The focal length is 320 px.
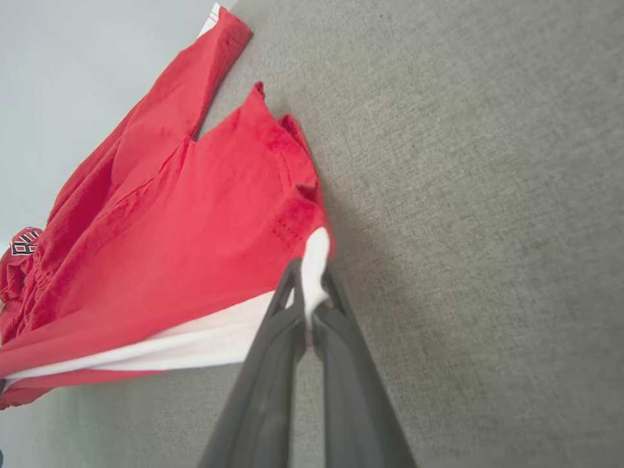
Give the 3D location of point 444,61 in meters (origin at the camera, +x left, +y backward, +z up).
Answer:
(-0.057, -0.138, 0.074)

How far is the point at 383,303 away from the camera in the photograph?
0.121 meters

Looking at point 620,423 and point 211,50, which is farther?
point 211,50

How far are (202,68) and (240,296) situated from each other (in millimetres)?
210

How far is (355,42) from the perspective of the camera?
0.177 metres

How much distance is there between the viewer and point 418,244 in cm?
12.0

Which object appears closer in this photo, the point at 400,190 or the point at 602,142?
the point at 602,142

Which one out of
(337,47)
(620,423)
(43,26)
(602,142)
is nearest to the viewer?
(620,423)

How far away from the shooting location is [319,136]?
0.172m

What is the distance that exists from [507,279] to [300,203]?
9.4 cm

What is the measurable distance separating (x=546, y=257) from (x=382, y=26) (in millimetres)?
141

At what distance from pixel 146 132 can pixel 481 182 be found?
11.03 inches

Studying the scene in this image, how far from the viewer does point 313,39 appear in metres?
0.204

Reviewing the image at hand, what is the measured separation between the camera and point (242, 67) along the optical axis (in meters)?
0.254

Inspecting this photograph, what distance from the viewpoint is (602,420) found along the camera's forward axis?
76 millimetres

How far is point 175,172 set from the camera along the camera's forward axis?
0.246 m

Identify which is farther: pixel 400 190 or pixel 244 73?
pixel 244 73

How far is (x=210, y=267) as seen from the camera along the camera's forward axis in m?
0.177

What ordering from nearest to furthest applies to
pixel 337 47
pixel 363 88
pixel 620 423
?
1. pixel 620 423
2. pixel 363 88
3. pixel 337 47

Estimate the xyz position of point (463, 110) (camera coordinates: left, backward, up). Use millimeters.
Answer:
(-60, -126, 48)

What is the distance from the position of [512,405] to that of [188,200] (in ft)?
0.674

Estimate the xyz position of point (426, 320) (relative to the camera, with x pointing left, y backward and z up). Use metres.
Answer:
(-0.041, -0.110, -0.031)
